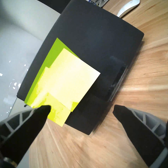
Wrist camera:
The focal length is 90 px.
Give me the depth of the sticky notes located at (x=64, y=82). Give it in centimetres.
about 15.6 centimetres
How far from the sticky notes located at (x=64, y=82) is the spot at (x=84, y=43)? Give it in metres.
about 0.076 metres
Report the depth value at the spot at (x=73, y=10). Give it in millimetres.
about 155 millimetres
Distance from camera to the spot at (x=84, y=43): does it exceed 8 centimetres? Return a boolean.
true
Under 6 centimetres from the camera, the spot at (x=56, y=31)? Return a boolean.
false
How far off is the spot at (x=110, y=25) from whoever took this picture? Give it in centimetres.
about 15.8 centimetres
